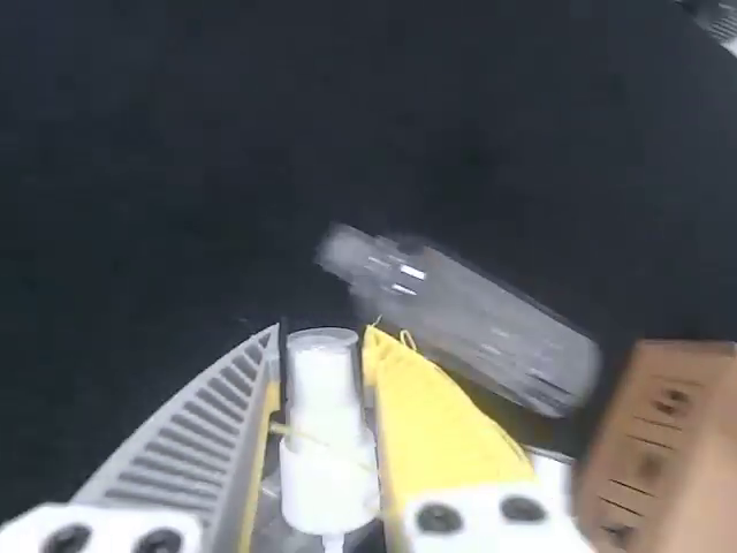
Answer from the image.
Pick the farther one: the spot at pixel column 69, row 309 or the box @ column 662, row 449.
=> box @ column 662, row 449
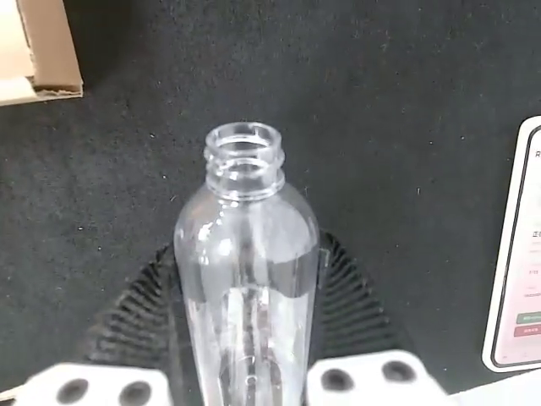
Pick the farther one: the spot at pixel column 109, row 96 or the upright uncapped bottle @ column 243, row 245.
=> spot at pixel column 109, row 96
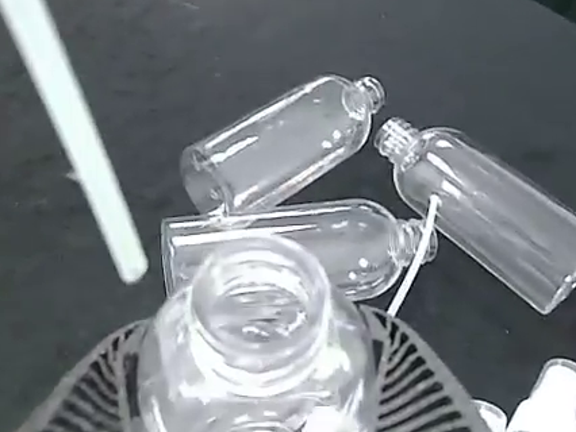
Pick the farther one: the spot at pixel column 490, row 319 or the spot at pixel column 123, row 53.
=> spot at pixel column 123, row 53
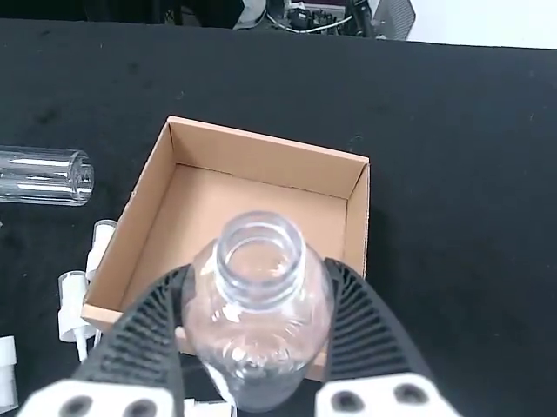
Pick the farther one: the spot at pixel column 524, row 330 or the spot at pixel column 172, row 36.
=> spot at pixel column 172, row 36
